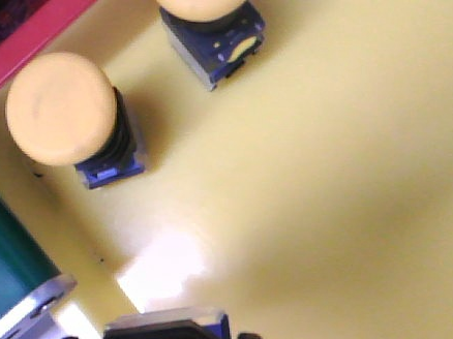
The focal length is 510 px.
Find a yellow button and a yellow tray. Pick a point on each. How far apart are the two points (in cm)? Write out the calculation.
Yellow button: pixel (62, 100), depth ≈ 17.5 cm
Yellow tray: pixel (312, 201), depth ≈ 23.4 cm
Difference across the image ≈ 10.8 cm
Depth difference = 23.4 - 17.5 = 5.9 cm
Total distance = sqrt(difference across the image^2 + depth difference^2) = sqrt(10.8^2 + 5.9^2) = 12.3 cm
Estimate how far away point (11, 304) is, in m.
0.183
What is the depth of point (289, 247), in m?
0.235
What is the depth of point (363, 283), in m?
0.230
